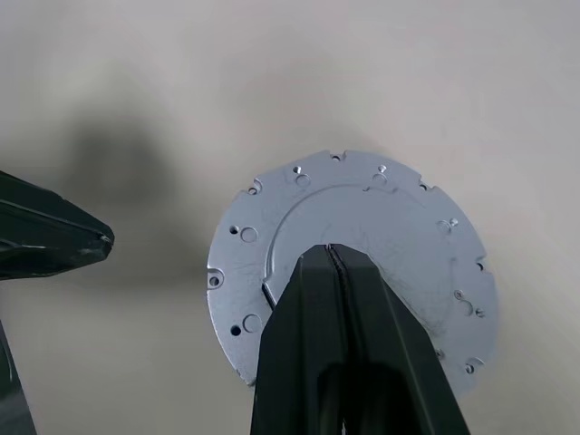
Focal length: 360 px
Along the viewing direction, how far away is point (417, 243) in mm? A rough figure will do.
About 104 mm.
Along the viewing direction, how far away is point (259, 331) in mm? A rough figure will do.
About 92 mm.
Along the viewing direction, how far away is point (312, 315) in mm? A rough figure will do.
About 63 mm.
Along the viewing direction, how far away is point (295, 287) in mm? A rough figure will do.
About 74 mm.
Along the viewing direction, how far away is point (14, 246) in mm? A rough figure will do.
About 82 mm.
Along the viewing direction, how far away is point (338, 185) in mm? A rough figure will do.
About 110 mm.
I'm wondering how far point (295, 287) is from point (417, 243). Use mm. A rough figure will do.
About 47 mm, straight-line.
